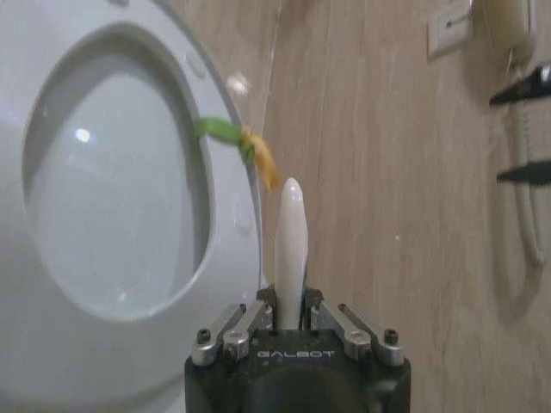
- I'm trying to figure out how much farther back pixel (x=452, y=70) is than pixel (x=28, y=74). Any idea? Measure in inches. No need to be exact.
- 14 inches
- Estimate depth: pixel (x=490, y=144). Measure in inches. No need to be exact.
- 20 inches
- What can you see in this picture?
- My gripper is next to a raised white toilet seat with a green and yellow strip tied to its edge, in front of a beige wall.
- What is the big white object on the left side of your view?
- It is a toilet seat.
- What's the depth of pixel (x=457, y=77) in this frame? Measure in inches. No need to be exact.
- 23 inches
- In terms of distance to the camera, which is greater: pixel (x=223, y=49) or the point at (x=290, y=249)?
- pixel (x=223, y=49)
